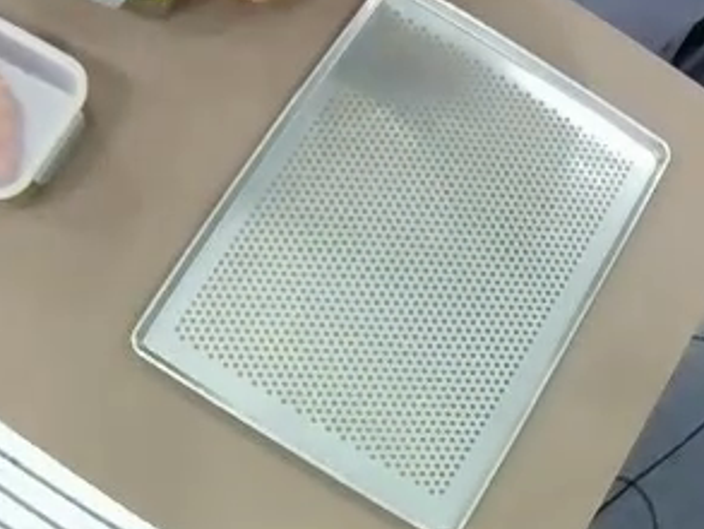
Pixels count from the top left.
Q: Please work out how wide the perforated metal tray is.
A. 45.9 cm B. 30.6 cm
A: B
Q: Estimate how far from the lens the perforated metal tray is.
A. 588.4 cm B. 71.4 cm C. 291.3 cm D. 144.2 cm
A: B
